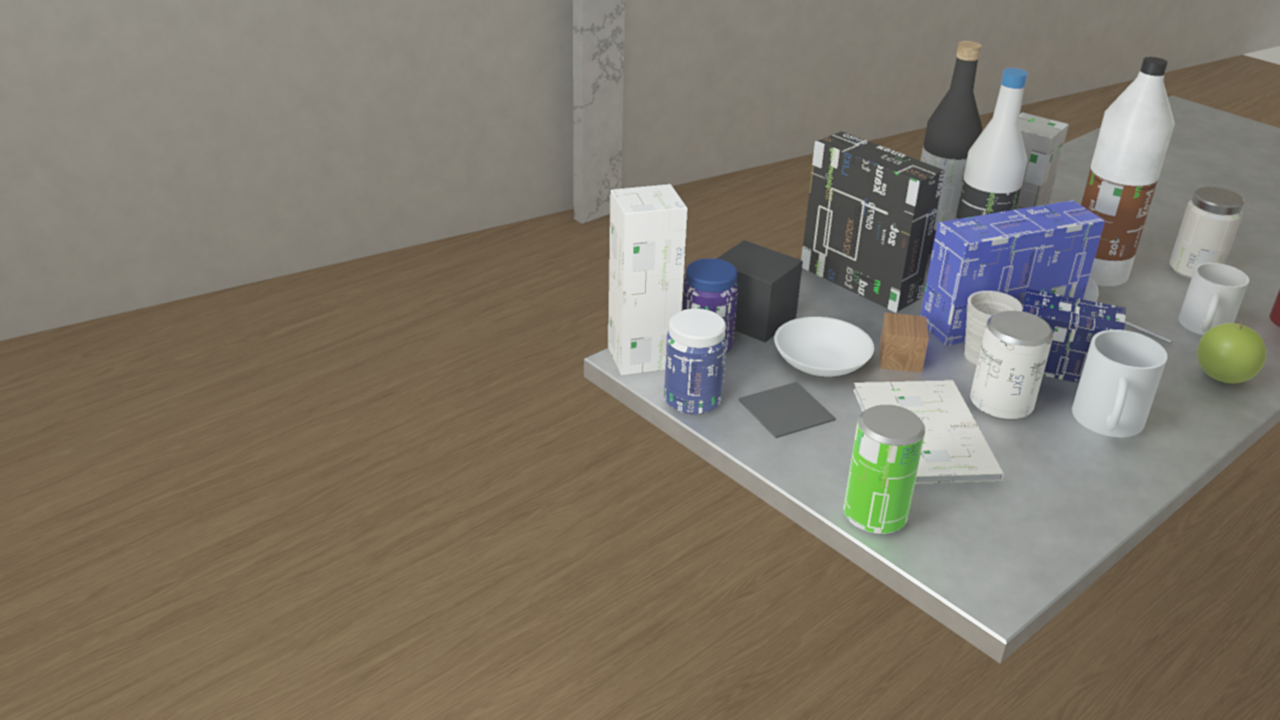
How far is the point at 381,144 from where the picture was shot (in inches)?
131.73

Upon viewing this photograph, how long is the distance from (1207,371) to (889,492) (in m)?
0.543

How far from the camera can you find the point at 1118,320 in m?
1.393

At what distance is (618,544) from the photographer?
2468 millimetres

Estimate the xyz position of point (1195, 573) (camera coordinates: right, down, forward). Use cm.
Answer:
(117.6, 45.2, 244.3)

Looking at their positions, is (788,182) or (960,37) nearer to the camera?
(788,182)

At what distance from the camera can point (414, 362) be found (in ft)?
9.933

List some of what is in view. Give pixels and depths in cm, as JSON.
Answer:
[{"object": "jar", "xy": [695, 361], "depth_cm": 129.8}, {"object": "book", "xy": [946, 430], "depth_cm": 131.5}]

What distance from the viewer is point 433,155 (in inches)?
135.84

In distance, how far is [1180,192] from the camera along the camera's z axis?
6.240ft

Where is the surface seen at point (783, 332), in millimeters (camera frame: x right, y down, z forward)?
(181, -35, 1457)

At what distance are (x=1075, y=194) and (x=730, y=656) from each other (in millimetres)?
1050

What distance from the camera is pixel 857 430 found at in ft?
3.751

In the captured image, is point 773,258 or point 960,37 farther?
point 960,37

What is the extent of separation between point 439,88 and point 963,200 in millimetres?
2140

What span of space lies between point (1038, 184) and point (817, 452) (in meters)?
0.608

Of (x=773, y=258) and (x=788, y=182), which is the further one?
(x=788, y=182)

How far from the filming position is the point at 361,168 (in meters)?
3.351
